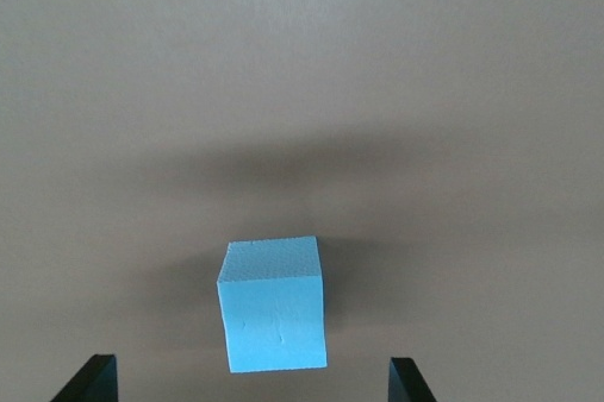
How far must I push the gripper forward so the fingertips line up with the sky-blue block? Roughly is fine. Don't use digits.
Answer:
Four inches.
